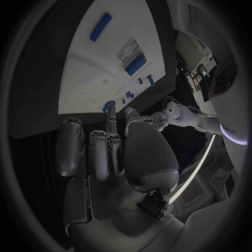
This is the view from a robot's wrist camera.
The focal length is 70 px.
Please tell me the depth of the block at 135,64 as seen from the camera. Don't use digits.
One hundred seventy-four millimetres
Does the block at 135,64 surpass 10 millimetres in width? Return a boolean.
True
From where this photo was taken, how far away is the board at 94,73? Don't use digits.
One hundred seventy-nine millimetres
